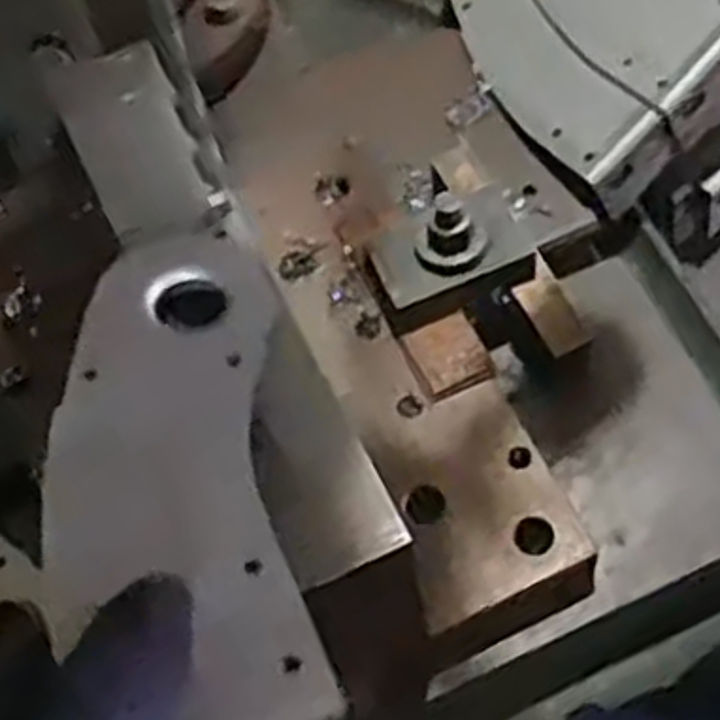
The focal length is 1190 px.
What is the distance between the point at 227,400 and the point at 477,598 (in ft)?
0.433

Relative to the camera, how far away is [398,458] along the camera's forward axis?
45.0cm

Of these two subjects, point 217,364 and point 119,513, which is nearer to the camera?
point 119,513

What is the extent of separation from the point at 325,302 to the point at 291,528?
17.8 cm

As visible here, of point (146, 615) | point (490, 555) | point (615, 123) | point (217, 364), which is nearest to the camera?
point (146, 615)

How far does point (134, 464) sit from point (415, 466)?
0.148 m

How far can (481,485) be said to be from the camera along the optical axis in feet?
1.447

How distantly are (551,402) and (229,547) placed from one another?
0.696 ft

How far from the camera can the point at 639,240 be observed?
21.54 inches

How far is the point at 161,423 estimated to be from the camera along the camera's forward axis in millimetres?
337

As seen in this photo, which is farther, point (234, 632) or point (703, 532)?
point (703, 532)

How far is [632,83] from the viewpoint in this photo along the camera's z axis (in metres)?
0.521

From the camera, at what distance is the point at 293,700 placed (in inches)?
11.33

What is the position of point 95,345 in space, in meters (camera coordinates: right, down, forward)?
(-0.078, -0.004, 0.358)

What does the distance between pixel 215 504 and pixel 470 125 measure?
0.289 metres

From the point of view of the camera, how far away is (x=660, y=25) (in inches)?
20.64

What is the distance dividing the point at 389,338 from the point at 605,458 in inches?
3.92

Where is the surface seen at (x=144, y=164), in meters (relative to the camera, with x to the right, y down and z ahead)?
(-0.072, -0.065, 0.409)

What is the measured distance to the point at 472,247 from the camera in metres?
0.467

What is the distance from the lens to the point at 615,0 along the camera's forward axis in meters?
0.544

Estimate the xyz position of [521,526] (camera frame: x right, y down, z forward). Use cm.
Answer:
(5.9, 6.1, 43.1)

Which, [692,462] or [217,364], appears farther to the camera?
[692,462]

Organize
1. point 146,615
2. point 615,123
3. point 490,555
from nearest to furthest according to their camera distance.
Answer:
point 146,615 < point 490,555 < point 615,123
